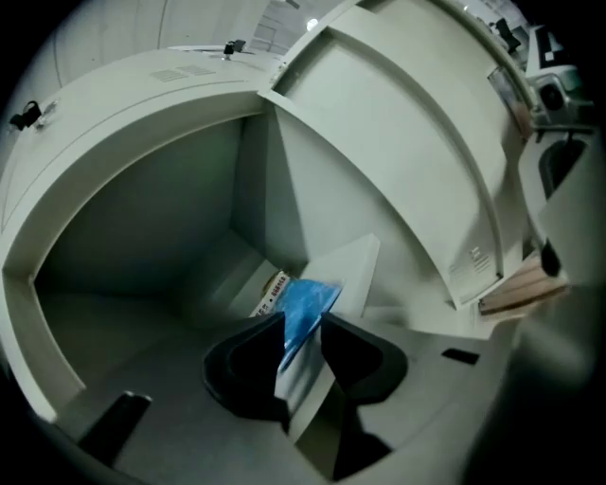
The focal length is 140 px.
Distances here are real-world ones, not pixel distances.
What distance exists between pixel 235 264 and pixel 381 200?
0.42 m

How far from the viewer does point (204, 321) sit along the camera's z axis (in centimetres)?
32.4

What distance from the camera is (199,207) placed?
211mm

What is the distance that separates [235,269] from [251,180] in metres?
0.29

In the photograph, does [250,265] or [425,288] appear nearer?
[425,288]

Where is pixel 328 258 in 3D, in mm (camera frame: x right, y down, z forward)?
(47, 30, 260)

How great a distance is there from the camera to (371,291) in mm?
295

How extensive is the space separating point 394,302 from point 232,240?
1.602 ft

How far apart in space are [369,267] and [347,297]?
4.7 centimetres

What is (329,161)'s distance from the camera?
0.480 feet

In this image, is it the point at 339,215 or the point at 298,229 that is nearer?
the point at 339,215

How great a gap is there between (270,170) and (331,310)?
0.21 m

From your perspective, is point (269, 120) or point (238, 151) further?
point (238, 151)

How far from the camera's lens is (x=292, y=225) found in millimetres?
274

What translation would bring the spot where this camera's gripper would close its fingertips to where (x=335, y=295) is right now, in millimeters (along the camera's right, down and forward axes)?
(29, 6, 42)

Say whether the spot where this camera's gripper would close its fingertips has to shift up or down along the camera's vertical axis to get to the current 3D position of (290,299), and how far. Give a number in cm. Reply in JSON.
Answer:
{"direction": "down", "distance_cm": 2.3}

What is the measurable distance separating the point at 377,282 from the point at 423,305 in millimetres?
115

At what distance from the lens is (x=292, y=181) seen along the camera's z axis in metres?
0.20

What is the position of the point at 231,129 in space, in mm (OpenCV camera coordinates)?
(-91, -145, 144)

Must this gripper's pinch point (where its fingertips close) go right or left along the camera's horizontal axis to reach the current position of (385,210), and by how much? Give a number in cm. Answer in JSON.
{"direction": "right", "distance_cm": 8.9}

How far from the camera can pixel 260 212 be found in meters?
0.30

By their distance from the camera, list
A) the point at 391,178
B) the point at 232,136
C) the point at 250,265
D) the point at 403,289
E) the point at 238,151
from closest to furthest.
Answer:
the point at 391,178
the point at 232,136
the point at 238,151
the point at 403,289
the point at 250,265

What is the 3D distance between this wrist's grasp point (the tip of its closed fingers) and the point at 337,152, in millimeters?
152

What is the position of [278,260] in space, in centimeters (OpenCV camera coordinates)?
(-7.2, 5.8, 42.9)

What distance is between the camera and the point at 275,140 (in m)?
0.16

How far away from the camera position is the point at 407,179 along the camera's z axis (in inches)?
4.72

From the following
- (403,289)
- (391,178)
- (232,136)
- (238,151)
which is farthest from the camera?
(403,289)
